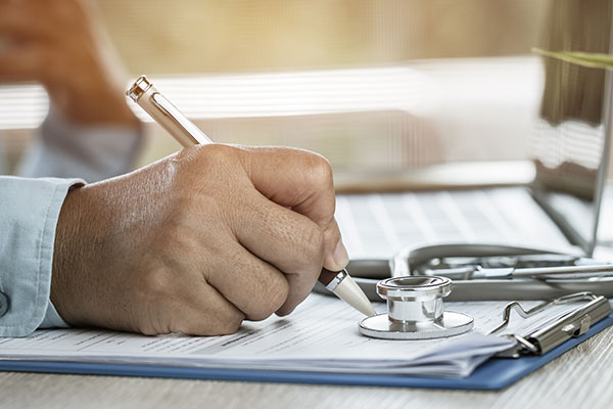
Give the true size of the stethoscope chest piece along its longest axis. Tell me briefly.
Estimated 4.5cm.
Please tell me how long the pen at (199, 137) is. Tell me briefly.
Around 14.9cm, longest side.
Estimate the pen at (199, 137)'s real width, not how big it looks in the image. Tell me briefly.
I'd estimate 0.9cm.
